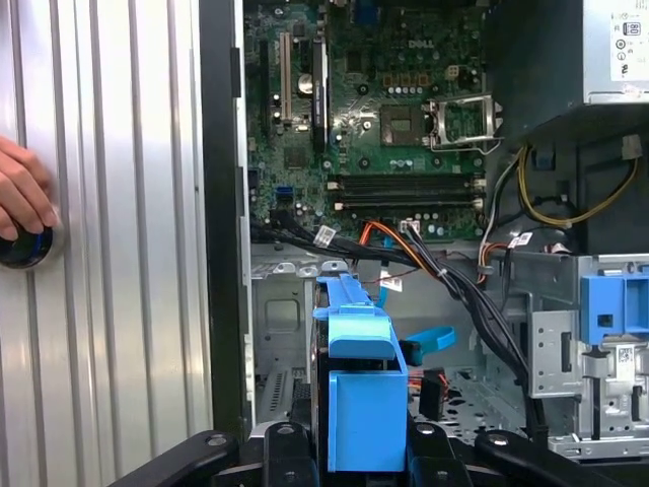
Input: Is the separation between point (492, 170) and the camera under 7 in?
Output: No.
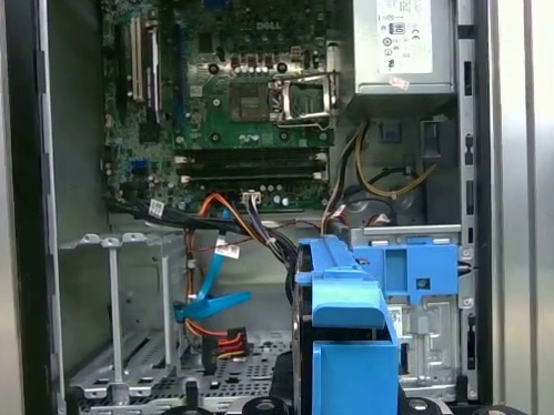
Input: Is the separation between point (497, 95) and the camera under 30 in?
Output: Yes.
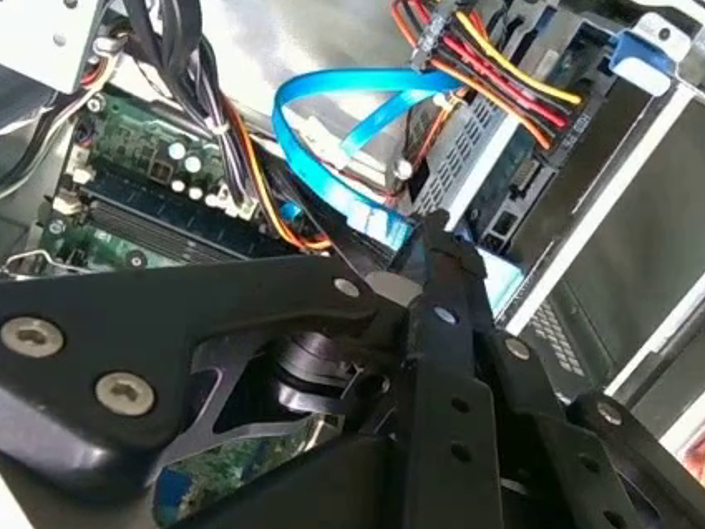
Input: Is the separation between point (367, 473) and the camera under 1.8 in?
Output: No.
